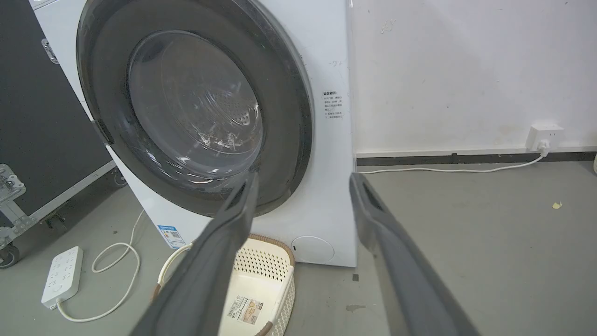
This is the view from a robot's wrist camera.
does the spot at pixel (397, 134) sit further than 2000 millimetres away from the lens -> no
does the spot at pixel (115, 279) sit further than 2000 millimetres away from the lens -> no
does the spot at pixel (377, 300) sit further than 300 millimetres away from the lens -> yes
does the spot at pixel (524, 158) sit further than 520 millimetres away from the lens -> yes
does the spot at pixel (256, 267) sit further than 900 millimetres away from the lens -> no
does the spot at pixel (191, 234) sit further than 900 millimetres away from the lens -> no
